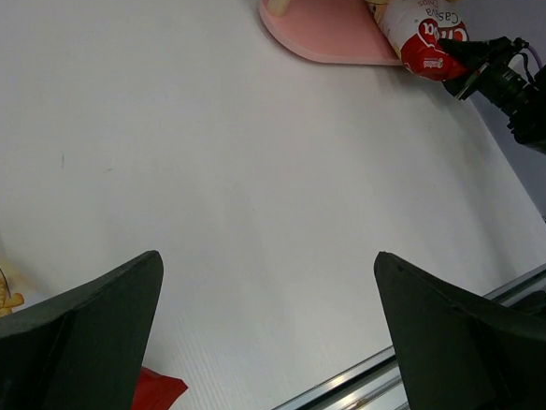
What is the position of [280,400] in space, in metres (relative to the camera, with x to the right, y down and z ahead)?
(0.008, 0.202, 0.371)

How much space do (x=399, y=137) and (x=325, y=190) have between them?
204mm

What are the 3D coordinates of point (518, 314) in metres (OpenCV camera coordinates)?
(0.058, 0.026, 0.084)

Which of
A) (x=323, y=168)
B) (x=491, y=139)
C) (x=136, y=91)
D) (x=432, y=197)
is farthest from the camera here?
(x=491, y=139)

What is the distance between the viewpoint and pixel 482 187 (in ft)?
2.139

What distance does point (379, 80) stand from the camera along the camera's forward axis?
0.665 metres

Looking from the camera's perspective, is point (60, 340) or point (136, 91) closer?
point (60, 340)

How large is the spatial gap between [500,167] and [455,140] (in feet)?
0.371

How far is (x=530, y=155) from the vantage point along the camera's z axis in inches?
28.96

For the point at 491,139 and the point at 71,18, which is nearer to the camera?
the point at 71,18

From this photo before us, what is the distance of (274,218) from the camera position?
459 mm

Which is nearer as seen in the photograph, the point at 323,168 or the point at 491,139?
the point at 323,168

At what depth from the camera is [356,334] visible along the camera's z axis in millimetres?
435

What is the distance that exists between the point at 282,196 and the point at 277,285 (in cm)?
12.0

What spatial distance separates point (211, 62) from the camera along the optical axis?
530 millimetres

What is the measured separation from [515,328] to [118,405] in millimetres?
106

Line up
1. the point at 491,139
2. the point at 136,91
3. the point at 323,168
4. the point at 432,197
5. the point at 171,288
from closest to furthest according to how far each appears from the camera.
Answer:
1. the point at 171,288
2. the point at 136,91
3. the point at 323,168
4. the point at 432,197
5. the point at 491,139

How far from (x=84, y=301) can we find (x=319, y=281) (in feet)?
1.236

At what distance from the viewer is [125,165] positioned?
1.362 ft

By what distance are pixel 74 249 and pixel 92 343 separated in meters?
0.307

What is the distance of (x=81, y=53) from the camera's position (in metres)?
0.455

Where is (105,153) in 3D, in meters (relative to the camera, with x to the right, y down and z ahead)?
(-0.189, -0.057, 0.412)

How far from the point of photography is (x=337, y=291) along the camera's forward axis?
1.475ft
